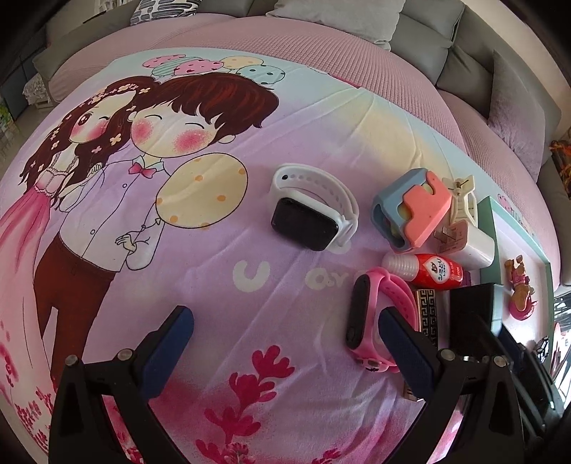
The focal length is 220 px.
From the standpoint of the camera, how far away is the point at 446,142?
9.33 inches

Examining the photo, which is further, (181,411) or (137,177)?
(137,177)

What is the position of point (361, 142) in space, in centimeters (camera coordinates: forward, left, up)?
(18.3, -7.3, 9.8)

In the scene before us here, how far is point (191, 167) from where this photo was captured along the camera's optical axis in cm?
14.5

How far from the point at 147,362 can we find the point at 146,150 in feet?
0.53

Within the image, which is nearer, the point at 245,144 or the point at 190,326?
the point at 190,326

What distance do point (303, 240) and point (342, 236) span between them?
0.92 inches

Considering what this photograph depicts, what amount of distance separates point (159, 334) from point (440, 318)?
175mm

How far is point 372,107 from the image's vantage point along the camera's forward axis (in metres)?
0.22

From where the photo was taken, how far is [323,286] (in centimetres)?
13.1

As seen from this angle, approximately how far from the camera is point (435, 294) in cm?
13.3

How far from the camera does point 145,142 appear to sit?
14.6cm

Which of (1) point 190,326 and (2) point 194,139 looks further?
(2) point 194,139

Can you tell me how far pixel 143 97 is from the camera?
15.8 cm

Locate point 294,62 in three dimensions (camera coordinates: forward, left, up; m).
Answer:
(0.241, -0.014, 0.271)

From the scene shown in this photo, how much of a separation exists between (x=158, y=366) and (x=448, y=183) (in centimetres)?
24.5

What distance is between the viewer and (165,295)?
0.365ft

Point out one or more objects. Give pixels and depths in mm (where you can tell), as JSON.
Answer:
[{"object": "band", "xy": [373, 309]}, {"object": "blanket", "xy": [221, 271], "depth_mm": 123}, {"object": "watch", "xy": [314, 211], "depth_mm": 113}]
